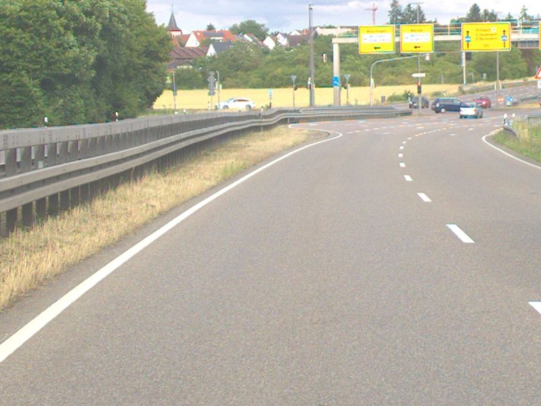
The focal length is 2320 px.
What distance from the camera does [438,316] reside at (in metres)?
16.8

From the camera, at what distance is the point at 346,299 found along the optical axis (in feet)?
59.5

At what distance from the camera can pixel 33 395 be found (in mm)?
12206

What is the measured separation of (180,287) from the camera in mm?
19180

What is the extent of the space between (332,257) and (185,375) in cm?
1011

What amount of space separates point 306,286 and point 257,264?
2721 millimetres

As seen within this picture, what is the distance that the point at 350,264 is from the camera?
21984 millimetres

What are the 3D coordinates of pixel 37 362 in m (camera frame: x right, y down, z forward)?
(-1.37, 0.93, 13.69)

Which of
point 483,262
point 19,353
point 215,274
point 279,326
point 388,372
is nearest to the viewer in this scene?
point 388,372

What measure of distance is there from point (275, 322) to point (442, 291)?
2.91 m

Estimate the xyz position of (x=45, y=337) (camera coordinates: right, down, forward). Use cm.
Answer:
(-146, 87, 1520)

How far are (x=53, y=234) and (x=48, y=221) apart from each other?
10.6ft

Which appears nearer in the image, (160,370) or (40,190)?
(160,370)

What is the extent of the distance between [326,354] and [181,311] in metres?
3.03

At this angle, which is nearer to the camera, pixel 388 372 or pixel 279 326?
pixel 388 372

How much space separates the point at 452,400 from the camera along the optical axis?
11951 mm

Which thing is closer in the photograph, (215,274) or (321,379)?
(321,379)

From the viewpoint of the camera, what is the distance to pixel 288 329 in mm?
15700

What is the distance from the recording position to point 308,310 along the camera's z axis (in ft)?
56.2

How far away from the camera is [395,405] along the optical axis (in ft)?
38.7

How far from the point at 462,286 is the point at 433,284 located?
1.67 ft

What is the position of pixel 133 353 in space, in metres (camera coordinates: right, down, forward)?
(-0.84, 0.91, 14.24)

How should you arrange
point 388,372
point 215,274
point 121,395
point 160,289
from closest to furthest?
point 121,395
point 388,372
point 160,289
point 215,274
